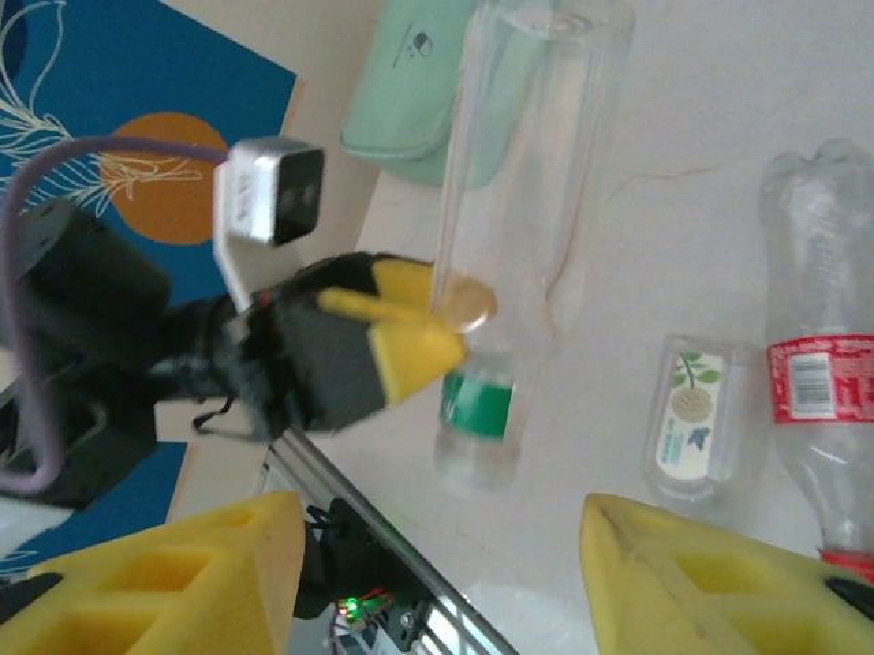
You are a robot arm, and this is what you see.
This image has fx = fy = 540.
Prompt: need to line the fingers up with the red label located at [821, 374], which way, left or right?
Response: right

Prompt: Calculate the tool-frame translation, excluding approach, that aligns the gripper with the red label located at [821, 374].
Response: 197 millimeters right / 73 millimeters down

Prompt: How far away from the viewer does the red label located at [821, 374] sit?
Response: about 274 millimeters

